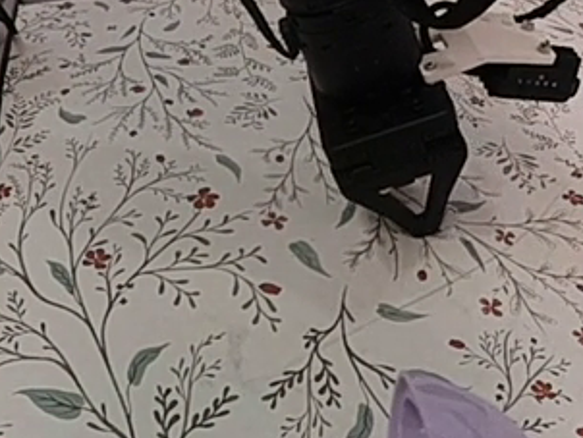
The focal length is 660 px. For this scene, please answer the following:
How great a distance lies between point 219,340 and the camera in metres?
0.312

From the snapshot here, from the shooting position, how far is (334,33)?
0.287m

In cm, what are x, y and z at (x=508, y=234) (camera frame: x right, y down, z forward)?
(13.4, 0.9, 39.1)

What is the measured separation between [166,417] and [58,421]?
0.049 meters

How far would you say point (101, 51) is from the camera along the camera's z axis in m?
0.535

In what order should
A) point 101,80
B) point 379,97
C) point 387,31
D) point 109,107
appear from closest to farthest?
point 387,31 → point 379,97 → point 109,107 → point 101,80

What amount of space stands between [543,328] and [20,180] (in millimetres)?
325

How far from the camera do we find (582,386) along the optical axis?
30.3 centimetres

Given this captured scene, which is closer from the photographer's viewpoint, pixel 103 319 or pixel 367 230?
pixel 103 319

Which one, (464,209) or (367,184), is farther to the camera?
(464,209)

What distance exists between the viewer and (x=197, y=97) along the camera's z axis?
0.483 metres

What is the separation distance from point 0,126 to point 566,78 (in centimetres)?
37.2

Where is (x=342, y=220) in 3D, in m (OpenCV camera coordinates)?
(0.030, 0.001, 0.386)

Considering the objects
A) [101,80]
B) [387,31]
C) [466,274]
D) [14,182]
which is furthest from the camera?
[101,80]

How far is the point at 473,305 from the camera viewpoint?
341mm

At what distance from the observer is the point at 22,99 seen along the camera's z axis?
46.7 centimetres

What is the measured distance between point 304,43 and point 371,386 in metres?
0.163

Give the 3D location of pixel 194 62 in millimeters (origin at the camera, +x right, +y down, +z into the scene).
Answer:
(-80, -128, 524)

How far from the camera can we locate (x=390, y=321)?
0.329 m

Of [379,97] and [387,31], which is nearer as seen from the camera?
[387,31]

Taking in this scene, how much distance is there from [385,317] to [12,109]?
31.5cm

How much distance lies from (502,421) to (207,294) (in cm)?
27.1

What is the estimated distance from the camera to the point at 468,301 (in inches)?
13.54
